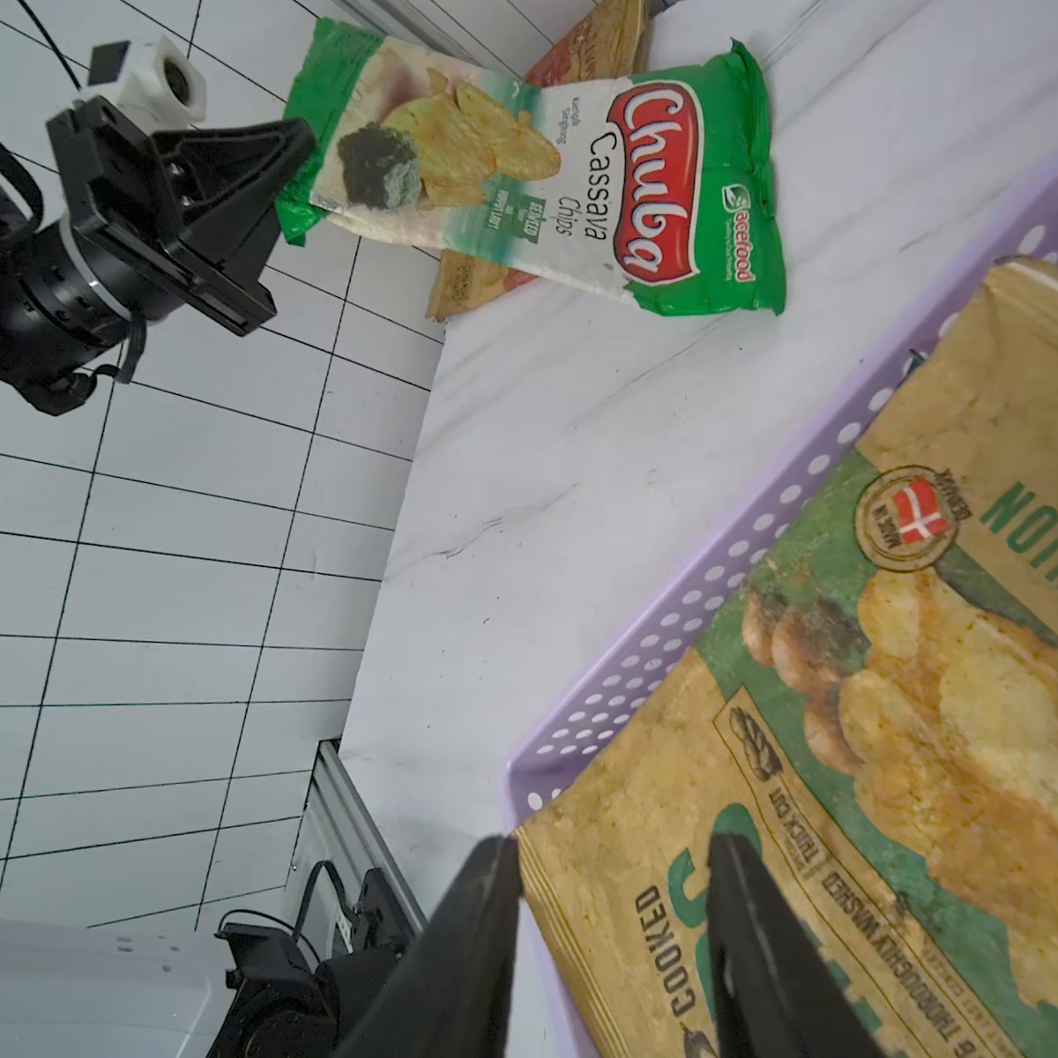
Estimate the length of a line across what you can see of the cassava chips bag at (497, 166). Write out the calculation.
Real size: about 24.5 cm
Edges: (312, 156), (771, 182)
Size in pixels = sqrt((771 - 312)^2 + (182 - 156)^2) = 460 px
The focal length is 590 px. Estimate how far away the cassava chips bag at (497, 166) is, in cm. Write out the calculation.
Distance from the camera = focal length * real size / size in pixels = 590 * 24.5 / 460 = 31.4 cm
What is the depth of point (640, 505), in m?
0.389
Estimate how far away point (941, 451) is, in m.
0.170
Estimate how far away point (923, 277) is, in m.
0.275
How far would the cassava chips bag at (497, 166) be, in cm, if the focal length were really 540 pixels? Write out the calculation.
Distance from the camera = focal length * real size / size in pixels = 540 * 24.5 / 460 = 28.8 cm
